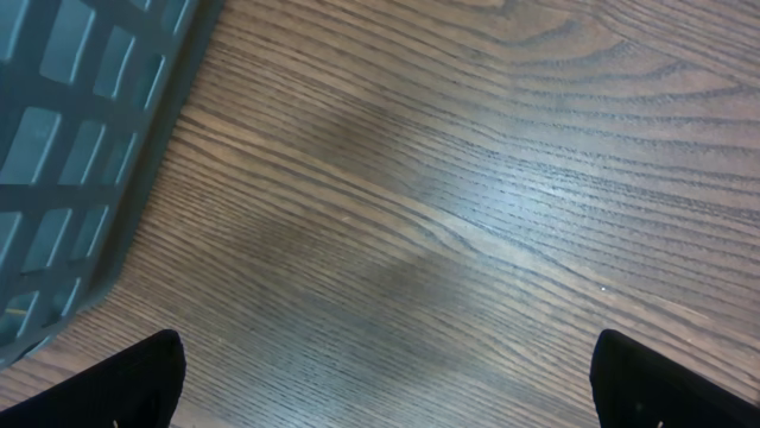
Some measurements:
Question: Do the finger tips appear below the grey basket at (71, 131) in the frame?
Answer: Yes.

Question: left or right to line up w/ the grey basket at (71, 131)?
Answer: Left!

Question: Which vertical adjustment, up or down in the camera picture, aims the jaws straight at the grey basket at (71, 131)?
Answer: In the picture, up.

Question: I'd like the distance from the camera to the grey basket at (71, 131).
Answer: 137 millimetres, roughly.

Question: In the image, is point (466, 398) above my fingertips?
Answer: No.

